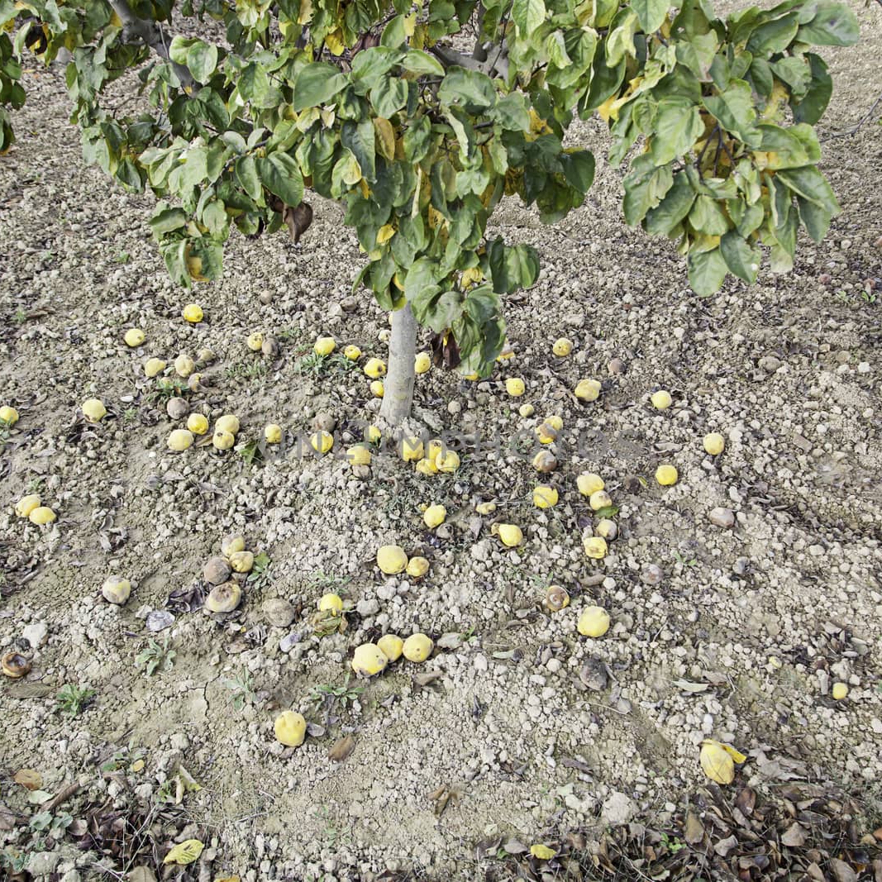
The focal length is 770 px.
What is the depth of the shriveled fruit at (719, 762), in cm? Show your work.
Edges: (703, 740), (741, 763)
True size: about 14.8 cm
Size in the image = sqrt((741 - 703)^2 + (763 - 740)^2) = 44 px
Depth = focal length * true size / size in the image = 770 * 14.8 / 44 = 259.0 cm
